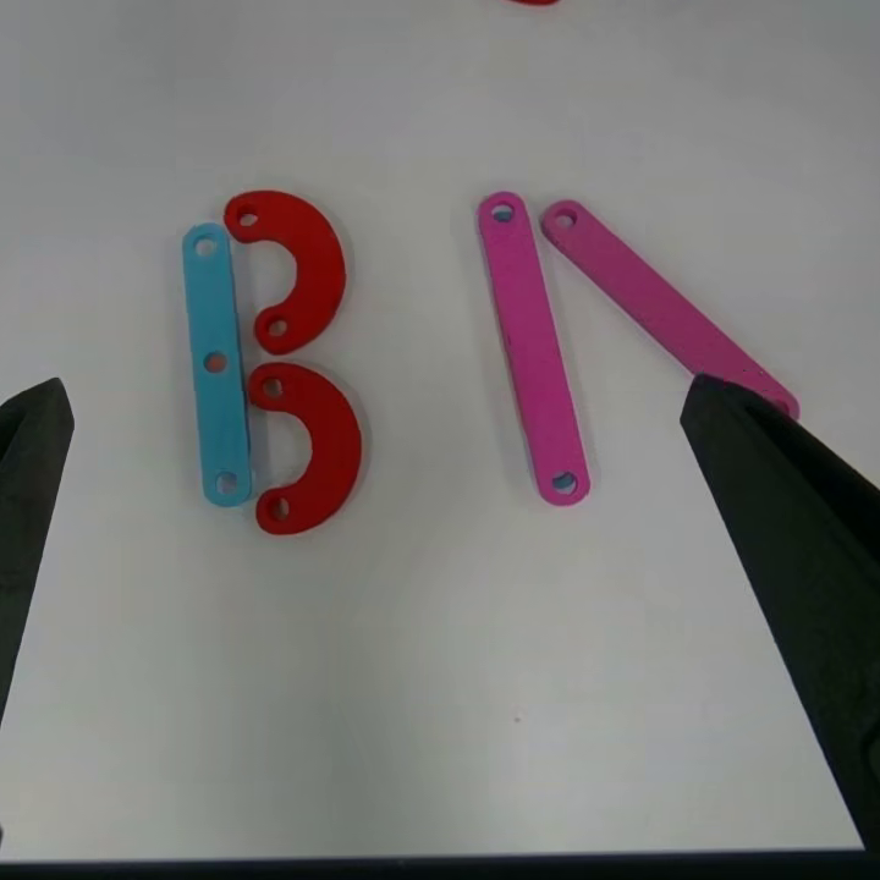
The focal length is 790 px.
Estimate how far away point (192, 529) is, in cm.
33.4
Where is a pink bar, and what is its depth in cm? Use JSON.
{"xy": [542, 389], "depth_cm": 31.2}
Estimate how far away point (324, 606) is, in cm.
32.3
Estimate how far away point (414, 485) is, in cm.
32.5
